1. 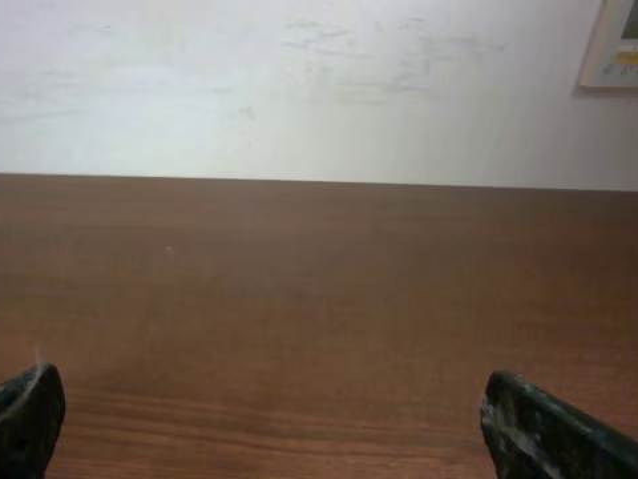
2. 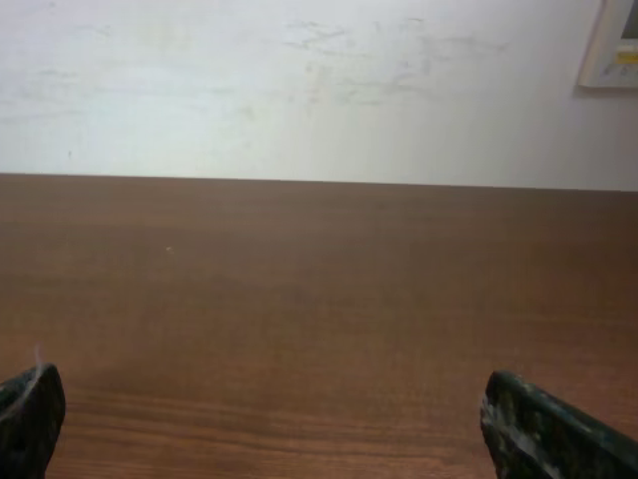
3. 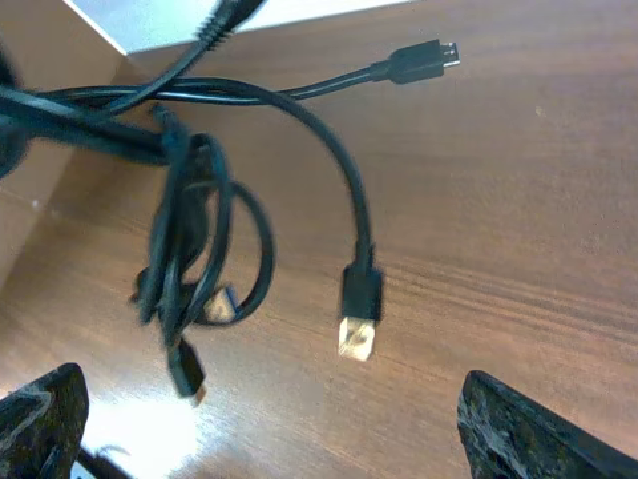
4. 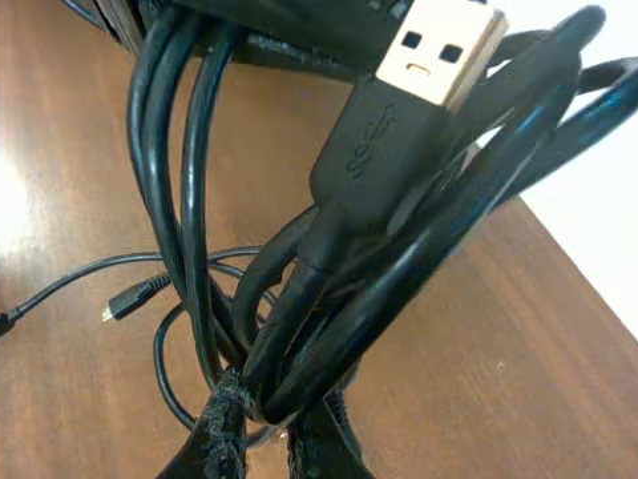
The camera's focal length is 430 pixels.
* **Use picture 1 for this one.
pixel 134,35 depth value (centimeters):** 52.3
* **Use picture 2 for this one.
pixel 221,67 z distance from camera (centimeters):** 54.6
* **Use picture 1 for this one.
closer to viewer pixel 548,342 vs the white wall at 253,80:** pixel 548,342
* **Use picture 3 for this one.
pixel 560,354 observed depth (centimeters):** 38.1
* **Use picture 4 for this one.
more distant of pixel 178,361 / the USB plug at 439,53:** pixel 178,361
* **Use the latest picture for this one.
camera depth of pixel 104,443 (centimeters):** 35.5
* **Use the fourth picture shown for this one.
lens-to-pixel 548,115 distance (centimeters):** 7.9
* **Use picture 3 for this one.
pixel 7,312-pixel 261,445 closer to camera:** pixel 261,445
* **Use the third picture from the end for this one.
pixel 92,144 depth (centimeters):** 59.1
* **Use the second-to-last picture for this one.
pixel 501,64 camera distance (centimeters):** 51.9
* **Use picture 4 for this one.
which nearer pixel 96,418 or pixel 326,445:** pixel 326,445
